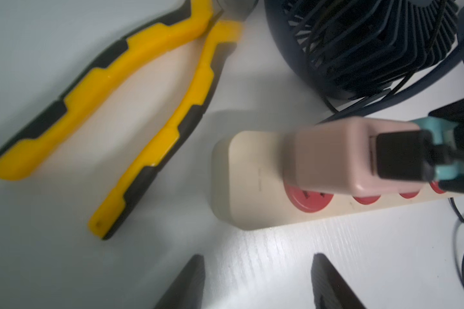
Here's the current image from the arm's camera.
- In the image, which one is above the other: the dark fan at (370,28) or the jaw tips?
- The dark fan at (370,28).
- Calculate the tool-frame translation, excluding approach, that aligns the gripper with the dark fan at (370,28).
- 61 mm to the right, then 85 mm up.
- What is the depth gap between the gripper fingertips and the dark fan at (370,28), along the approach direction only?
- 66 mm.
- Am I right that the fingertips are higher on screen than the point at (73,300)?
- Yes.
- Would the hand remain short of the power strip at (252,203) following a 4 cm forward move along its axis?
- No.
